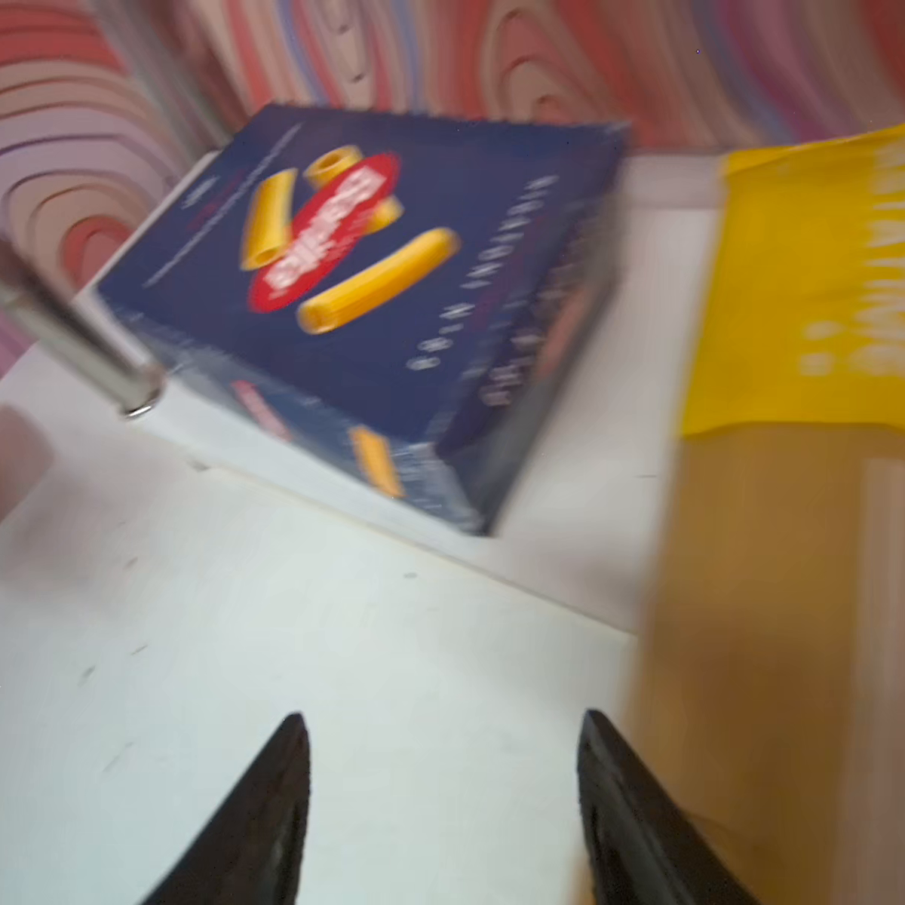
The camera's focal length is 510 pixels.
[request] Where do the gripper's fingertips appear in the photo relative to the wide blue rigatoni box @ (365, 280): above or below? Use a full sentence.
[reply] In the photo, the gripper's fingertips are below the wide blue rigatoni box @ (365, 280).
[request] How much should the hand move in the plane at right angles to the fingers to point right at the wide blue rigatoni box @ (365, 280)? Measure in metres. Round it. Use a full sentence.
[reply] The gripper is lined up with the wide blue rigatoni box @ (365, 280) once it moves 0.02 metres left and 0.05 metres up.
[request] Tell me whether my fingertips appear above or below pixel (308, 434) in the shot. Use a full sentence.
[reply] In the shot, the fingertips are below pixel (308, 434).
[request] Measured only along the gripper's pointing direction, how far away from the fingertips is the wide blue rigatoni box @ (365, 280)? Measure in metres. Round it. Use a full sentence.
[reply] Measured along the approach axis, the fingertips are short of the wide blue rigatoni box @ (365, 280) by 0.14 metres.
